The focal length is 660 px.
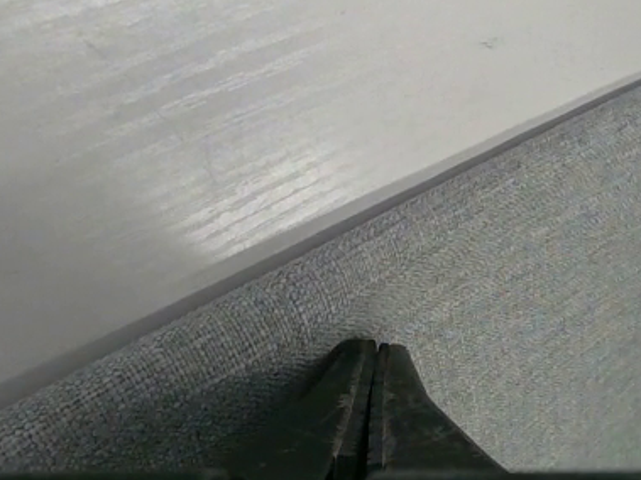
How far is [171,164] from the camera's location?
11.3 centimetres

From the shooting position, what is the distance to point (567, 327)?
0.190 metres

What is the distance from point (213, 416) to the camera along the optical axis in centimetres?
13.1

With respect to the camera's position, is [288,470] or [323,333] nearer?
[288,470]

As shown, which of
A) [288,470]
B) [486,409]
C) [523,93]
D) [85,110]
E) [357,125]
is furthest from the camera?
[486,409]

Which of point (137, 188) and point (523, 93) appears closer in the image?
point (137, 188)

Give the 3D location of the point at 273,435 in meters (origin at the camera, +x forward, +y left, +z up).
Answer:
(0.091, 0.006, -0.027)

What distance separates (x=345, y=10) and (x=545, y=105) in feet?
0.204

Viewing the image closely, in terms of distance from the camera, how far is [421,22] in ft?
0.431

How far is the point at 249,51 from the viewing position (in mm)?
114

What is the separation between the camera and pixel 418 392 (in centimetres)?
10.6

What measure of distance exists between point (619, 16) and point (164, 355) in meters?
0.136

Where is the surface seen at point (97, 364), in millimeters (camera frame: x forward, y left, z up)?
(115, 37, -21)

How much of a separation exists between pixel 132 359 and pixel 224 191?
0.109ft

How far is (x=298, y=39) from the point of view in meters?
0.118

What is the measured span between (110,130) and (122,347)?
3.7 cm

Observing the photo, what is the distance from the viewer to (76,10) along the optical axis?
9.9cm

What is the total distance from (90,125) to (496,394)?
0.128 meters

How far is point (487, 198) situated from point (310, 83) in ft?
0.186

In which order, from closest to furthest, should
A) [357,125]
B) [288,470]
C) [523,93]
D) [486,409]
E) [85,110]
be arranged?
[288,470]
[85,110]
[357,125]
[523,93]
[486,409]

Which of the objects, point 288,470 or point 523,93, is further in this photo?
point 523,93

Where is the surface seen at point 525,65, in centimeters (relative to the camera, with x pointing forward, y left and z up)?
(15.0, -4.7, 4.0)

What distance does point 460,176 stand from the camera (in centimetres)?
14.9
